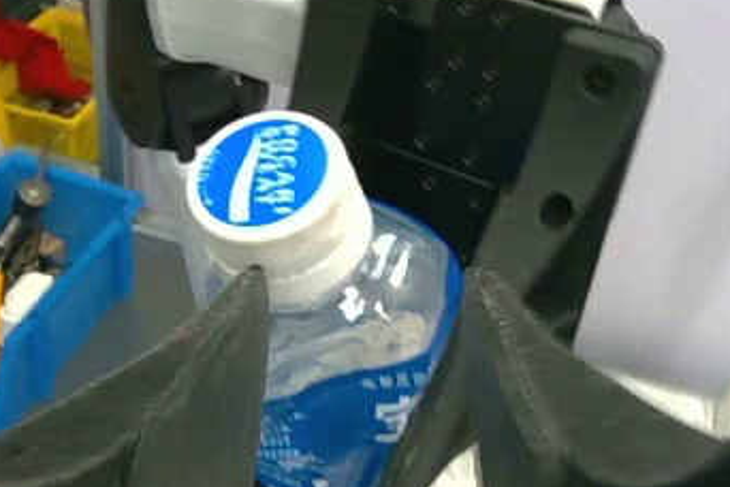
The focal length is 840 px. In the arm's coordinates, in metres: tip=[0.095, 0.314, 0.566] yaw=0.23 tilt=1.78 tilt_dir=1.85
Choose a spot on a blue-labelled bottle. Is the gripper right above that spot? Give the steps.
Blue-labelled bottle: pixel (366, 285)
Going straight down, the gripper lands at: (333, 445)
Error right in the picture ≈ 0.001 m
Error up in the picture ≈ 0.015 m
Picture right, in the arm's axes = (cos(yaw), sin(yaw)) = (cos(0.23), sin(0.23)) = (0.974, 0.228)
Picture up, in the arm's axes = (-sin(yaw), cos(yaw)) = (-0.228, 0.974)
Move = error right × picture right + error up × picture up = 0.001 × (0.974, 0.228) + 0.015 × (-0.228, 0.974) = (-0.002, 0.015) m
New position = tip + move = (0.095, 0.314) + (-0.002, 0.015) = (0.093, 0.329) m
Length of the move = √((-0.002)² + 0.015²) = 0.015 m
Lined up (within 0.02 m)? 0.015 < 0.02, so yes
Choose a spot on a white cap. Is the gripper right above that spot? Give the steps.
White cap: pixel (276, 195)
Going straight down, the gripper lands at: (333, 445)
Error right in the picture ≈ -0.018 m
Error up in the picture ≈ 0.007 m
Picture right, in the arm's axes = (cos(yaw), sin(yaw)) = (cos(0.23), sin(0.23)) = (0.974, 0.228)
Picture up, in the arm's axes = (-sin(yaw), cos(yaw)) = (-0.228, 0.974)
Move = error right × picture right + error up × picture up = -0.018 × (0.974, 0.228) + 0.007 × (-0.228, 0.974) = (-0.019, 0.003) m
New position = tip + move = (0.095, 0.314) + (-0.019, 0.003) = (0.076, 0.317) m
Length of the move = √((-0.019)² + 0.003²) = 0.019 m
Lined up (within 0.02 m)? 0.019 < 0.02, so yes
